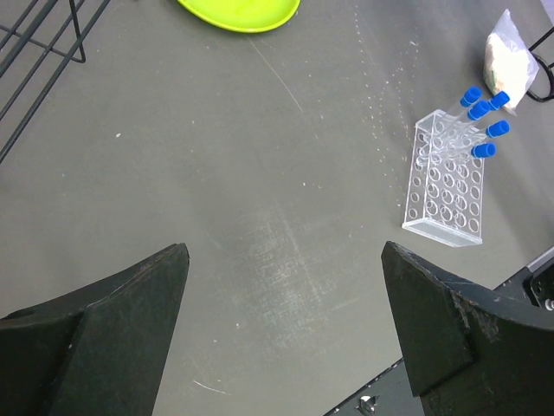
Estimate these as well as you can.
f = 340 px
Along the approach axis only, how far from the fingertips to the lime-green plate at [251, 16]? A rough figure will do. Approximately 29cm.
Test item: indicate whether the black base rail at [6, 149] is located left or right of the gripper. Confirmed: left.
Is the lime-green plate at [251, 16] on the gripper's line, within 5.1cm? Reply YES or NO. YES.
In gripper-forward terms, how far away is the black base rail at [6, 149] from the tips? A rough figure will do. 11cm in the pointing direction.
